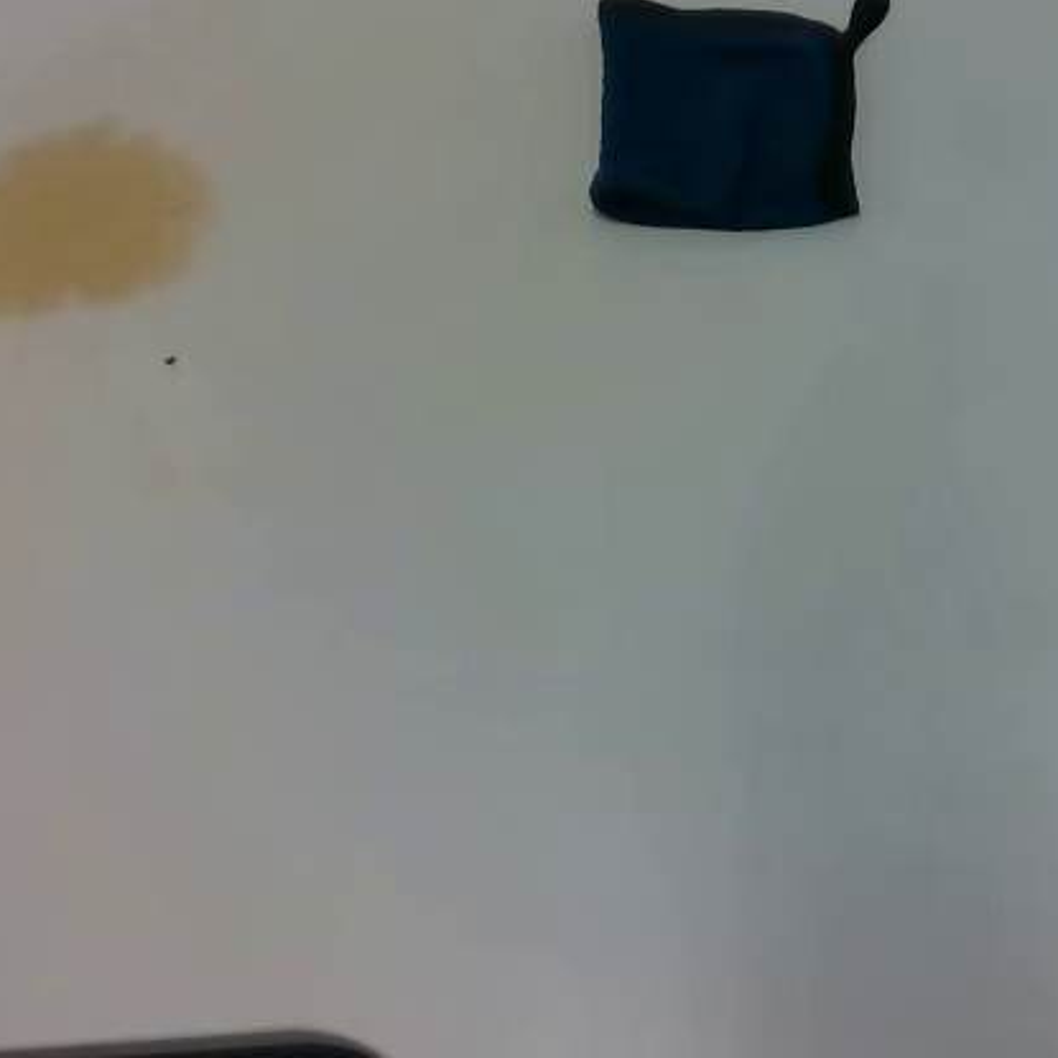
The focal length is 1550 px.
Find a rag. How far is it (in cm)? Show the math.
Pixel: (722, 118)
Opposite edges: (599, 97), (856, 108)
Span in pixels = √((856 − 599)² + (108 − 97)²) = 257 px
True span ≈ 10.6 cm
Depth = focal length × true span / span in pixels = 1550 × 10.6 / 257 = 63.9 cm
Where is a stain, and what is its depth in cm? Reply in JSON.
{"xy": [65, 217], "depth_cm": 61.4}
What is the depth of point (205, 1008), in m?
0.45
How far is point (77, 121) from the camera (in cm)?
64.2
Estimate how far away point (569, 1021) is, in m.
0.45
